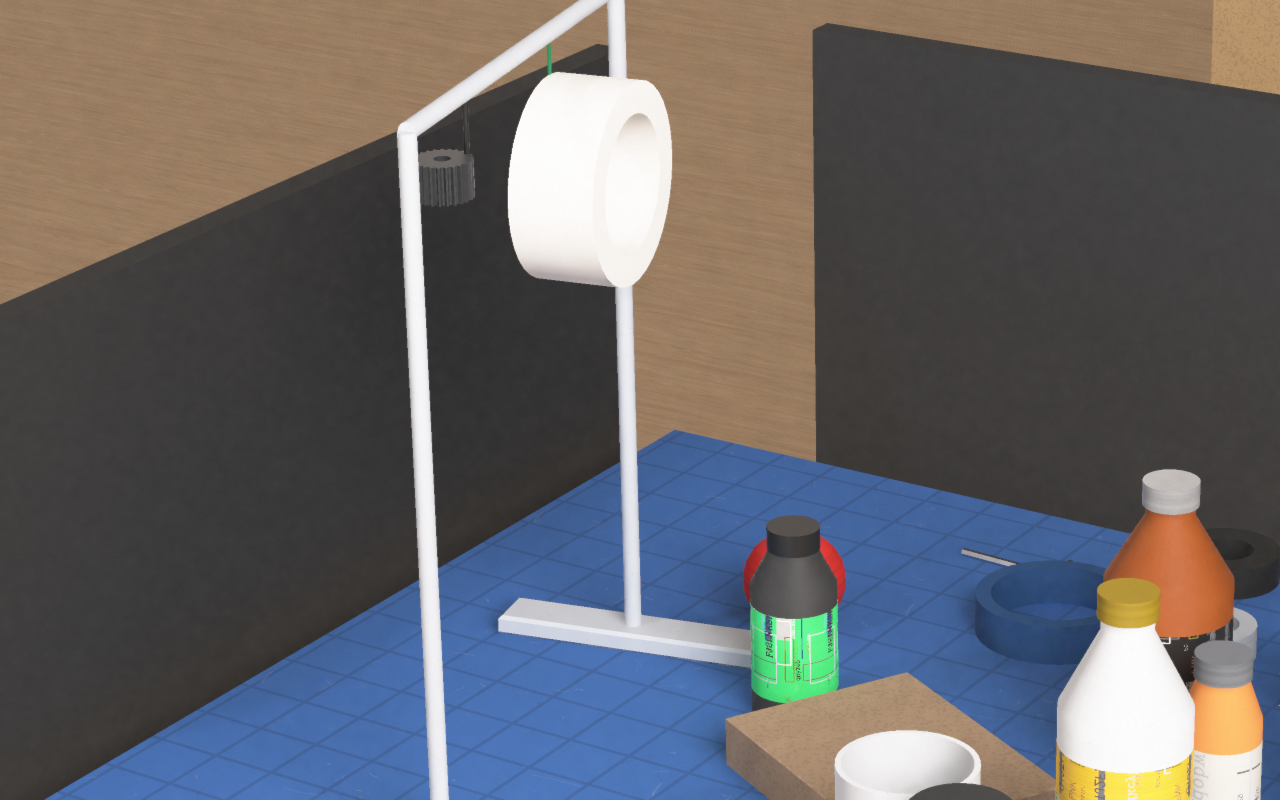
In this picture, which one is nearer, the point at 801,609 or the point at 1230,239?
the point at 801,609

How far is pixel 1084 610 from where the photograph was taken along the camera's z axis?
2.312 m

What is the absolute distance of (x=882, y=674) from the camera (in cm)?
223.7

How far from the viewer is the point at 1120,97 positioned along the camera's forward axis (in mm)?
2550

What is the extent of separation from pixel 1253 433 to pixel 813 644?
531 millimetres

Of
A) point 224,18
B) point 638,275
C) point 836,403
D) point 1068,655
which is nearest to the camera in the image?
point 638,275

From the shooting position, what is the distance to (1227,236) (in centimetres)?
253.8

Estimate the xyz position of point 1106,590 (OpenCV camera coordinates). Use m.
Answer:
(0.223, 0.091, 1.858)

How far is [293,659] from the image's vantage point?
7.467 feet

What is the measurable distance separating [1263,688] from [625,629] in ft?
1.214

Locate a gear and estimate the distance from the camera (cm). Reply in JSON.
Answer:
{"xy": [446, 177], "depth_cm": 195.5}

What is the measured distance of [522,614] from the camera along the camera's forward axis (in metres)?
2.298

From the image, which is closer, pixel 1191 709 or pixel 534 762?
pixel 1191 709

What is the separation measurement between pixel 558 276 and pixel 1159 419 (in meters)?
0.680

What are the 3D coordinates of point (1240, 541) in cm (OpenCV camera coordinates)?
(36.4, 8.6, 235.5)

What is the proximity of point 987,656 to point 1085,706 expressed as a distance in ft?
1.304

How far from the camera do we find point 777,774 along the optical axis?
208.0 cm

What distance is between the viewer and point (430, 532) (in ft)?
6.481
